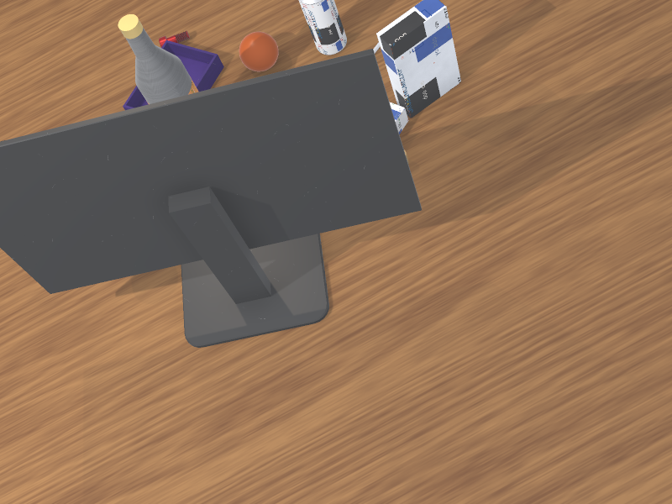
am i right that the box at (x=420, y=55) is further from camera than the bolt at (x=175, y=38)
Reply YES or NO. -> NO
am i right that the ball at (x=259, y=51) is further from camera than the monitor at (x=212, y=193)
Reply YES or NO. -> YES
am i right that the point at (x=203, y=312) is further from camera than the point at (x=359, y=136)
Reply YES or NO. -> YES
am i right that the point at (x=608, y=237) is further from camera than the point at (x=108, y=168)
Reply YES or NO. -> YES
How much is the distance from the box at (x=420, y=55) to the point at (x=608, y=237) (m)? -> 0.38
